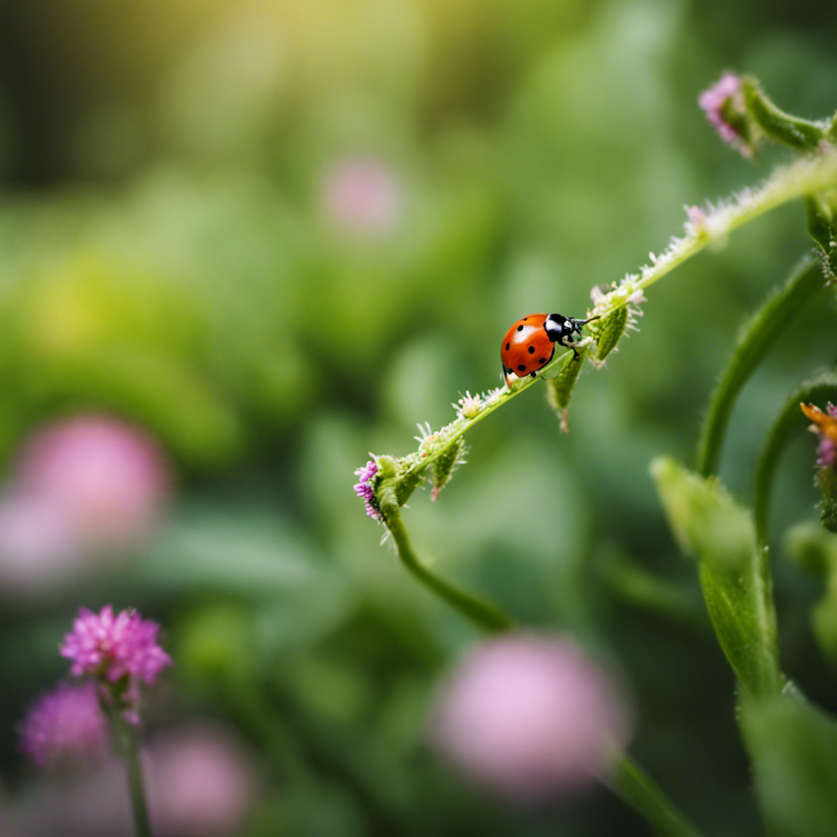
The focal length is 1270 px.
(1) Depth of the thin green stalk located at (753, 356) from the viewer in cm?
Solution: 9.8 cm.
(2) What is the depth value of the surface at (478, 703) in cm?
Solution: 14.2 cm.
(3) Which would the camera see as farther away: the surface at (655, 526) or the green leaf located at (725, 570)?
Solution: The surface at (655, 526).
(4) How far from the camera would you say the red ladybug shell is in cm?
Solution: 11.4 cm.
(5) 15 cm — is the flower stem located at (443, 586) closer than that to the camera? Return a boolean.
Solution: True
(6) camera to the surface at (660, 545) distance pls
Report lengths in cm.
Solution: 16.8 cm.
